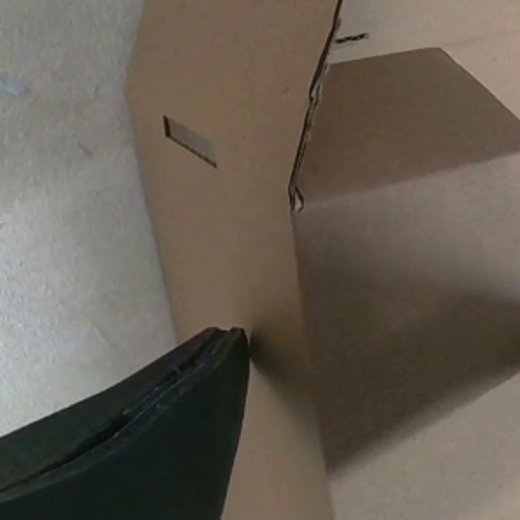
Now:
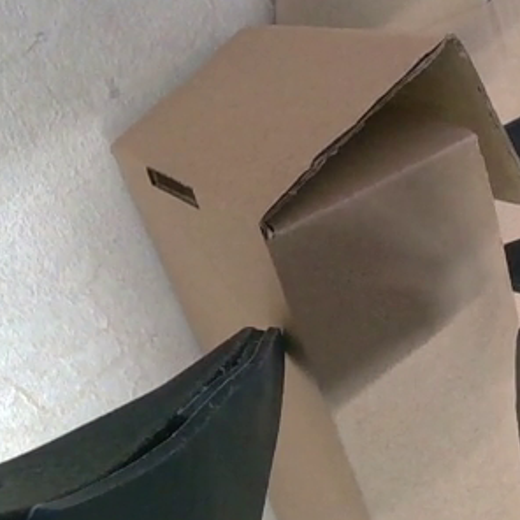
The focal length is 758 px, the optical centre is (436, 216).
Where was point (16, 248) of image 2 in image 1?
[109, 178]
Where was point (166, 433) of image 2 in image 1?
on the gripper
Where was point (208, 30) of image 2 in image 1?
out of view
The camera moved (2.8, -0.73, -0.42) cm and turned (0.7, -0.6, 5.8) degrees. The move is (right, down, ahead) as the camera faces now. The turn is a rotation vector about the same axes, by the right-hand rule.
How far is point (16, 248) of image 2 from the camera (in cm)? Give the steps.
In image 1: (109, 178)
Lens distortion: small
Corrected for the turn = (109, 178) rotated by (-0.7, 0.6, -5.8) degrees = (117, 220)
Disparity in x = 117 - 16 = 101 px
Pixels from centre = 117 - 436 = -319 px
Depth = (focal length * move right - pixels from centre * move ahead) / disparity = (758 * 2.8 - (-319) * (-0.42)) / 101 = (2122.4 - 133.98) / 101 = 1988.42 / 101 = 19.7 cm
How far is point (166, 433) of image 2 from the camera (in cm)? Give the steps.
In image 1: it moves with the camera, so can't triangulate
Estimated depth ~ 9.0 cm
